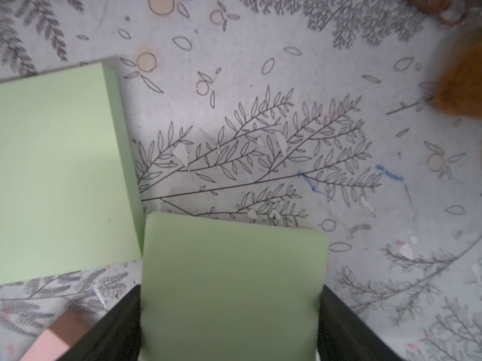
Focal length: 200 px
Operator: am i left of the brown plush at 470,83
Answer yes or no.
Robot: Yes
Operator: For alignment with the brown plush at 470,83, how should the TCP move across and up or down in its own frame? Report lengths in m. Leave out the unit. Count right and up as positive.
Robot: 0.092, 0.084
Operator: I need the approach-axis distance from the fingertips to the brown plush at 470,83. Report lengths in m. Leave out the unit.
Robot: 0.024
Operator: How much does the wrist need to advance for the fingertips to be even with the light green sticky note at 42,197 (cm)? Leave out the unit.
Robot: 1.4
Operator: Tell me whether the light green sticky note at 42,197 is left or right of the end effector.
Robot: left
